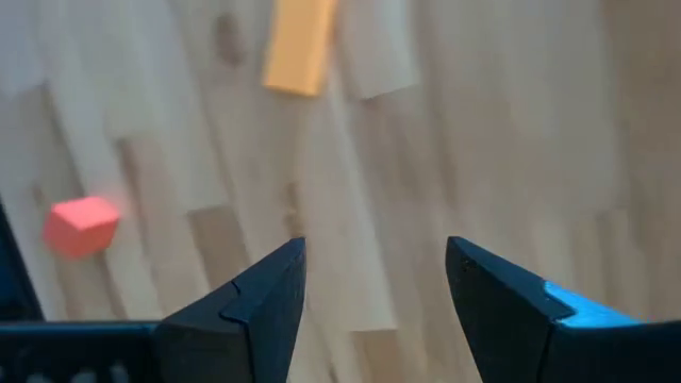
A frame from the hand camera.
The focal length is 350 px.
[request] Is pixel (233, 270) or is pixel (611, 177) the farther one from the camera?
[reply] Pixel (233, 270).
[request] From the camera, how far is pixel (161, 106), in centimeters?
[reply] 23.6 centimetres.
[request] What's the 3D distance pixel (611, 177) to pixel (233, 270), in centimeters?
[reply] 23.6 centimetres.
[request] From where this photo was taken, how far away is pixel (418, 219), in centimeters?
[reply] 20.5 centimetres.
[request] How far does the camera sit from pixel (64, 167), in centimeters?
[reply] 26.8 centimetres.
[request] 50 centimetres: is pixel (238, 203) farther than that from the camera? Yes or no?
[reply] No.
[request] Is the camera more than 30 centimetres away from pixel (350, 168)? Yes or no?
[reply] No.
